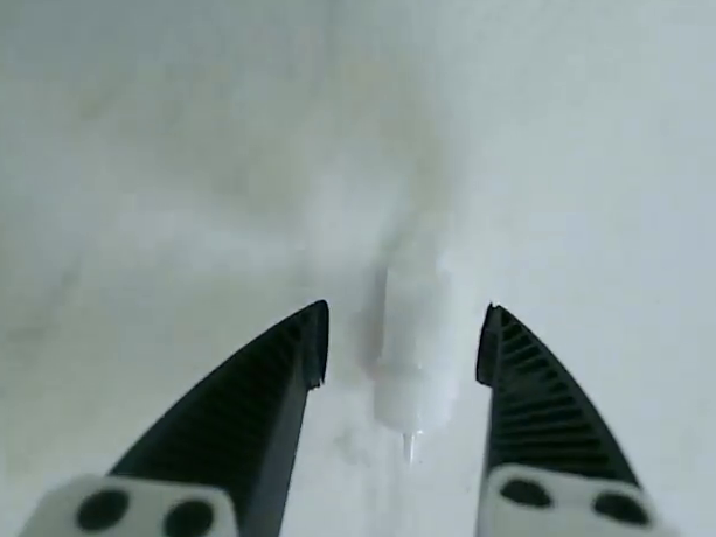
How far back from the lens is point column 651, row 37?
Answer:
That's 15.3 cm.
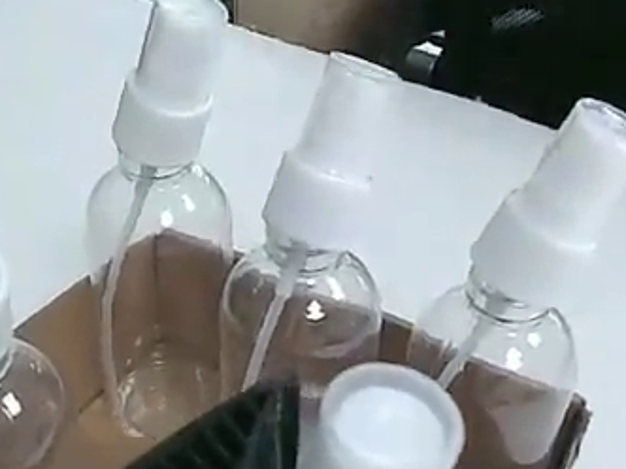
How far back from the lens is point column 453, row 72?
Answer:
That's 70.9 cm.
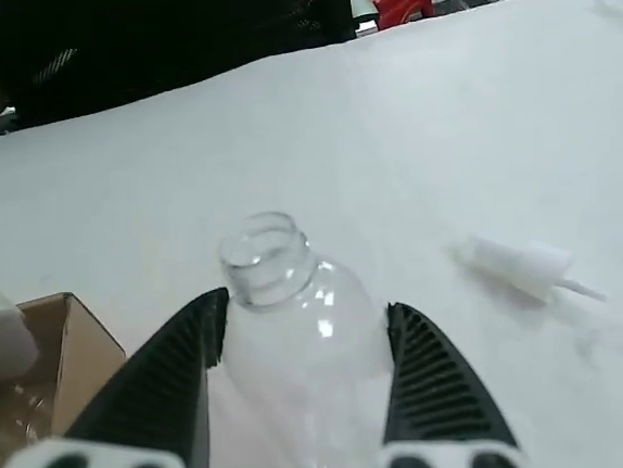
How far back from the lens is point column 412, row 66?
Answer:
That's 39.7 cm.
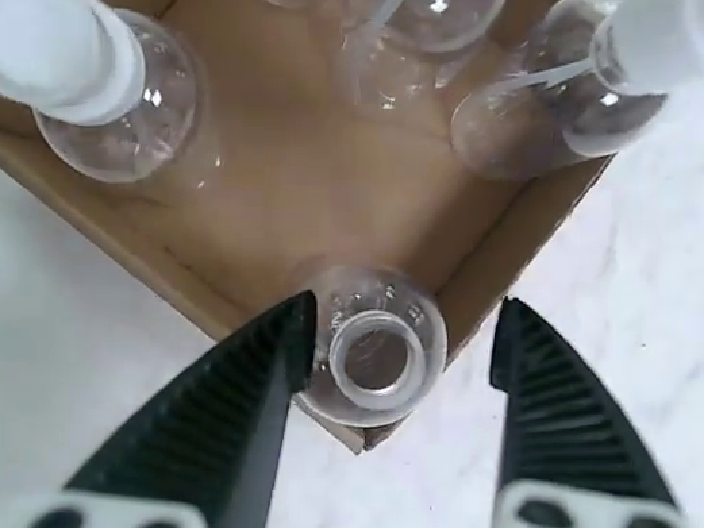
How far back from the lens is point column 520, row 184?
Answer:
That's 25.4 cm.
